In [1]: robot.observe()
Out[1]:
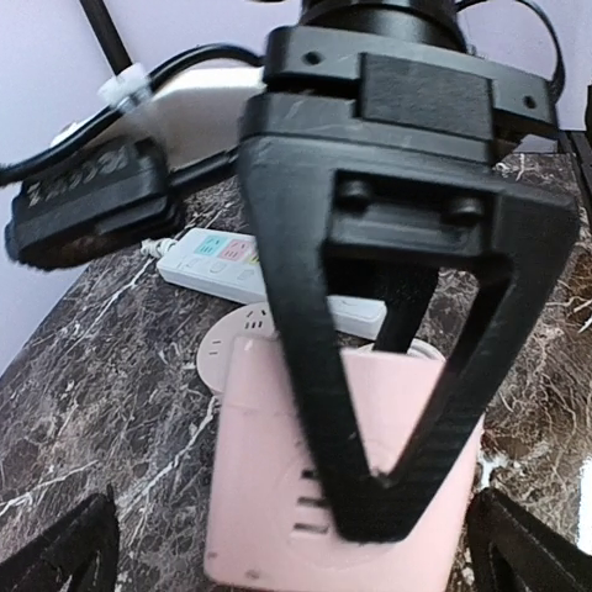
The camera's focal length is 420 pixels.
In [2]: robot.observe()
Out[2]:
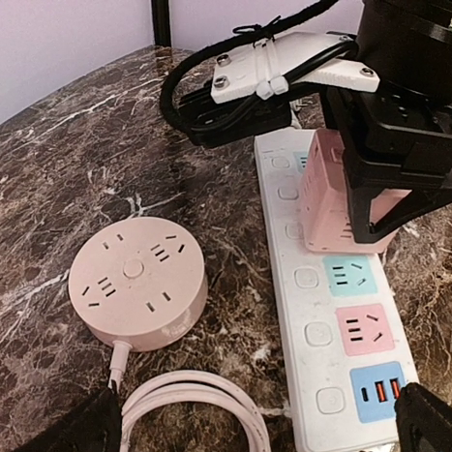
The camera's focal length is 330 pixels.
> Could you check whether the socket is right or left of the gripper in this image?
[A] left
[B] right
[B] right
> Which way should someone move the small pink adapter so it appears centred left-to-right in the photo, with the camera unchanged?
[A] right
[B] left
[B] left
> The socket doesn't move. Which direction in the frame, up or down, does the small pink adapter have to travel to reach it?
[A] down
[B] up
[A] down
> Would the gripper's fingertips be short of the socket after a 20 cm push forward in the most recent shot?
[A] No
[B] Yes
[A] No
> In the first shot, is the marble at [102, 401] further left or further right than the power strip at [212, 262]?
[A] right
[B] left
[B] left
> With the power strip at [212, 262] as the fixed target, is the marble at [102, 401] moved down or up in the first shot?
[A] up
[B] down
[A] up
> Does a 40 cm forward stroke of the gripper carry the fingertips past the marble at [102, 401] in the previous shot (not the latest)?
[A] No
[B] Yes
[B] Yes
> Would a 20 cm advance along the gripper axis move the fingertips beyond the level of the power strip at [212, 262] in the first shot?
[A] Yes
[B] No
[B] No
